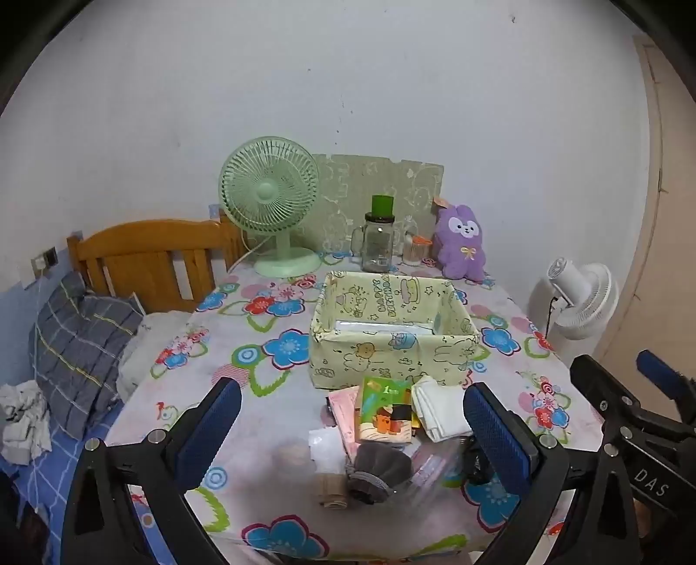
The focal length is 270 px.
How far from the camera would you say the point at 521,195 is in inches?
25.43

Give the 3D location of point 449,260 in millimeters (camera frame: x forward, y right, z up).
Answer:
(619, 240, 106)

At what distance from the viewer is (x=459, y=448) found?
233 millimetres

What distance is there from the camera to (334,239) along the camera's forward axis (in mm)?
742

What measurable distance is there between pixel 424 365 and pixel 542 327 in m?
0.947

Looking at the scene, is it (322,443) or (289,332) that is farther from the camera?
(289,332)

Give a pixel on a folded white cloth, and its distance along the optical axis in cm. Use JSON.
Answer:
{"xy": [440, 407], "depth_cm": 23.7}

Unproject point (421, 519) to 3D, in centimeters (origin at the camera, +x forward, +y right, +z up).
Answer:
(17.9, 6.4, -19.6)

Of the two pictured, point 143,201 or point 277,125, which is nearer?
point 277,125

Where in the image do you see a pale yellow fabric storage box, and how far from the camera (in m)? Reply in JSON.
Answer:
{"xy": [392, 352], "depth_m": 0.275}

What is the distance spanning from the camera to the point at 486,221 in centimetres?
69.9

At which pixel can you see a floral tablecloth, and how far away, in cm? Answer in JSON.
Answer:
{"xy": [244, 348], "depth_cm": 38.2}

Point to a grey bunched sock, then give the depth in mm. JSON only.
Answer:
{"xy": [379, 472], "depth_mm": 192}

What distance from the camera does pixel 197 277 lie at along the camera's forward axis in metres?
0.770

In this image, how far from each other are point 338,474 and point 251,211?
1.545 ft

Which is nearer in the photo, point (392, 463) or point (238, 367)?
point (392, 463)

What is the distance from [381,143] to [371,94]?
14.1 cm

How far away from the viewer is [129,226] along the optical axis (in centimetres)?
65.6

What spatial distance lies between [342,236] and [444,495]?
666 mm

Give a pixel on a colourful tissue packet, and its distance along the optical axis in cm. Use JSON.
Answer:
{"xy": [387, 411], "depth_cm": 23.7}

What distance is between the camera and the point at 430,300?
15.77 inches

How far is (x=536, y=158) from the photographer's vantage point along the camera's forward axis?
0.578 meters
